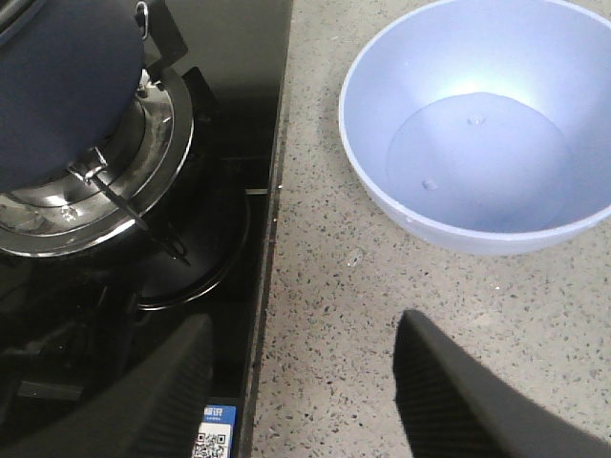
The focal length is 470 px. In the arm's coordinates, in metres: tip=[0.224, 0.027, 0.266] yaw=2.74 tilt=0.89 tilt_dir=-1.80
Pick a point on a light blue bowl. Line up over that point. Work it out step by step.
Light blue bowl: pixel (476, 124)
Spot straight below the gripper: (372, 414)
Gap right in the image ≈ 0.082 m
Gap up in the image ≈ 0.163 m
Image right, in the arm's axes = (cos(yaw), sin(yaw)) = (cos(2.74), sin(2.74)) = (-0.920, 0.391)
Image up, in the arm's axes = (-sin(yaw), cos(yaw)) = (-0.391, -0.920)
Move = gap right × image right + gap up × image up = 0.082 × (-0.920, 0.391) + 0.163 × (-0.391, -0.920) = (-0.139, -0.118) m
Target = tip + move = (0.224, 0.027) + (-0.139, -0.118) = (0.085, -0.091) m
Distance to move = √((-0.139)² + (-0.118)²) = 0.182 m
Lined up before the move (within 0.02 m)? 0.182 ≥ 0.02, so no
